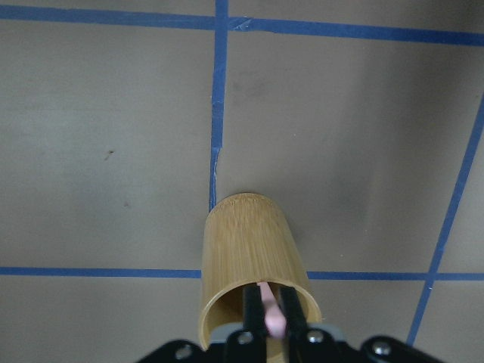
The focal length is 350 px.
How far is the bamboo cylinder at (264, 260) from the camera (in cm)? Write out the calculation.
True size ≈ 7.4 cm
Edges: (202, 275), (298, 253)
Size in pixels = √((298 − 202)² + (275 − 253)²) = 98 px
Distance = focal length × true size / size in pixels = 350 × 7.4 / 98 = 26.4 cm
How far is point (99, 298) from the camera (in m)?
0.371
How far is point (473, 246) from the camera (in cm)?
37.1
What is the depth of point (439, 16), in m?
0.281
